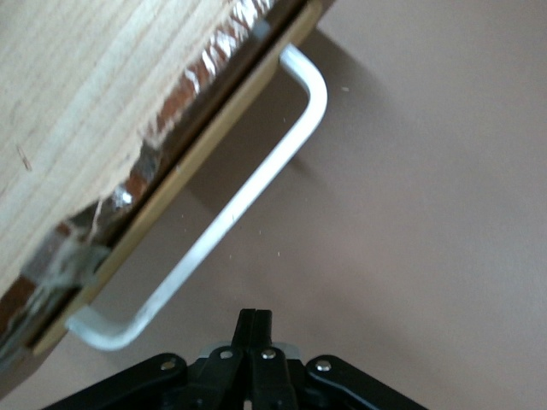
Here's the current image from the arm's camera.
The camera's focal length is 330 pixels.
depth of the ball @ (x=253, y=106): ball not visible
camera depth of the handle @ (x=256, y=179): 6 inches
